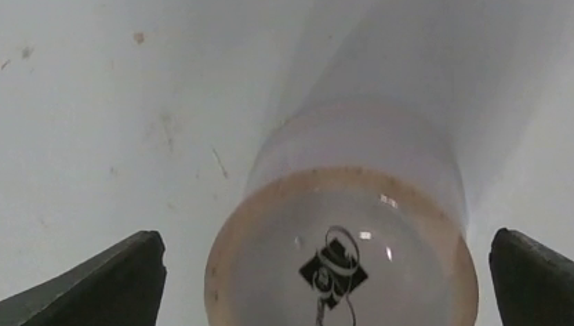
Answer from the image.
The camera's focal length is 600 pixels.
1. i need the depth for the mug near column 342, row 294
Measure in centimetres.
approximately 15.1 cm
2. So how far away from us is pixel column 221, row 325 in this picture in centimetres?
approximately 14.6 cm
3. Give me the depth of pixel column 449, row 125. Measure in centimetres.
approximately 22.5 cm
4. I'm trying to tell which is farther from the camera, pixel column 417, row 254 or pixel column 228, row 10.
pixel column 228, row 10
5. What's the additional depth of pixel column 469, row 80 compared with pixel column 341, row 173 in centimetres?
approximately 8.4 cm
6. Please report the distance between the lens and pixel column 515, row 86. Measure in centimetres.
approximately 21.9 cm
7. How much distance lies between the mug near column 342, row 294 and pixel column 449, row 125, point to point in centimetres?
approximately 10.0 cm
